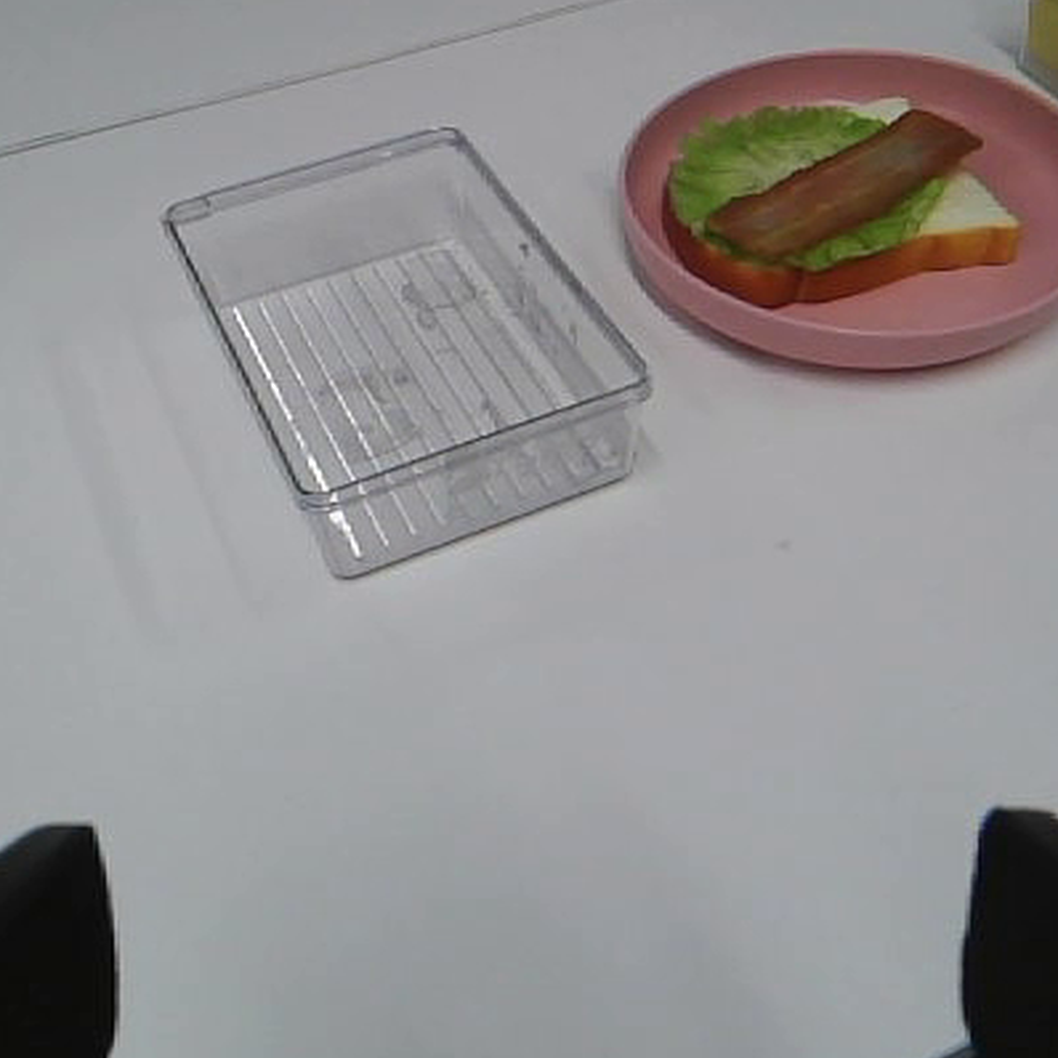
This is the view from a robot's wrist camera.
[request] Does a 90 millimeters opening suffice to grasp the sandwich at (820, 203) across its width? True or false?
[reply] False
